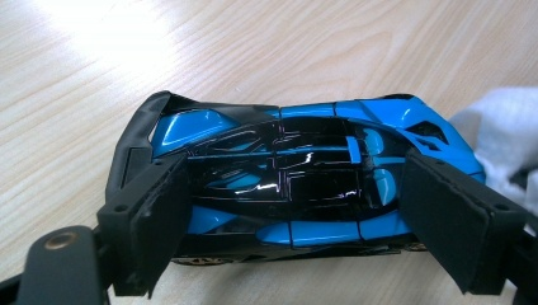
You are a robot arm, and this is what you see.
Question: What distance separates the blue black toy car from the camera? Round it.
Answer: 10 cm

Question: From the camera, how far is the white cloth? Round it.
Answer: 11 cm

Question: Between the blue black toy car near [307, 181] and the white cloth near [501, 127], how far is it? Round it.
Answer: 8 cm

